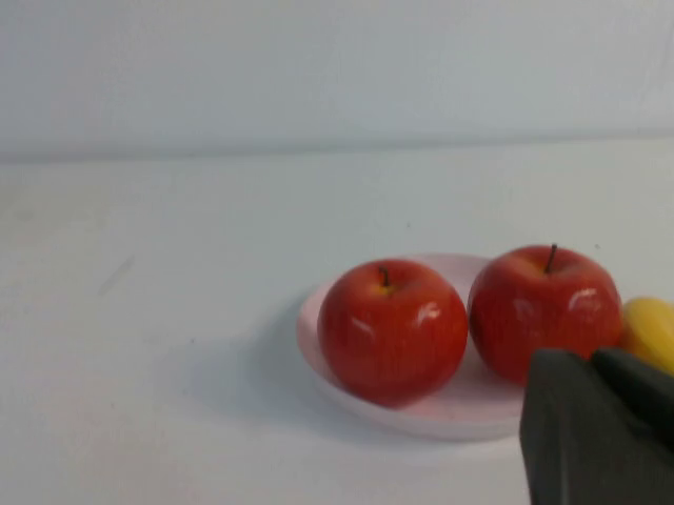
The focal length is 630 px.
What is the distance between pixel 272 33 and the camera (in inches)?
21.89

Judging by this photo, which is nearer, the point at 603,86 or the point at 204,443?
the point at 204,443

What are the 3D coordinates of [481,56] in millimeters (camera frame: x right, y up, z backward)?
(135, 186, -580)

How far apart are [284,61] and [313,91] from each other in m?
0.04

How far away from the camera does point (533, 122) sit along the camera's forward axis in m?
0.62

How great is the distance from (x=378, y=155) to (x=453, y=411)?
1.131 ft

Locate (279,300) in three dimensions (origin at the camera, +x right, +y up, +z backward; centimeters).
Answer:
(-3.2, -2.4, -38.3)

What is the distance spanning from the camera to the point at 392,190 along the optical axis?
52.4 cm

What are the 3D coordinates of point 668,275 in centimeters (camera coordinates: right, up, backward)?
(20.6, -0.9, -39.3)

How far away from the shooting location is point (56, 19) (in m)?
0.54

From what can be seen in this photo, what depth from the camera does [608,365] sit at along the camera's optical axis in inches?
4.05

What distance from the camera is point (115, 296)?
395 mm

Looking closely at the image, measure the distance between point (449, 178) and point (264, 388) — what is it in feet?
0.97

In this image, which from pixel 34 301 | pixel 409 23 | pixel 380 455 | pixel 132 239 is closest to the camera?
pixel 380 455

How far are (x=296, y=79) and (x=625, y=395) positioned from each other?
1.723ft

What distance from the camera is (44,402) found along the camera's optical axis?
1.022 feet

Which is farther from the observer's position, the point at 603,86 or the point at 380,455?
the point at 603,86

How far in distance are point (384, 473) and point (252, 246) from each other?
22.0 cm

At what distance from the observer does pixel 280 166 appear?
1.916 feet

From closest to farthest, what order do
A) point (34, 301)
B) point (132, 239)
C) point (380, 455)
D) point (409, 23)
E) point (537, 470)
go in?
1. point (537, 470)
2. point (380, 455)
3. point (34, 301)
4. point (132, 239)
5. point (409, 23)

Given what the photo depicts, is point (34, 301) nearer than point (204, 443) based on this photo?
No

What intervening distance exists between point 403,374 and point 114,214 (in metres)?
0.32

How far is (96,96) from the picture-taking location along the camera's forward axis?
0.57 metres
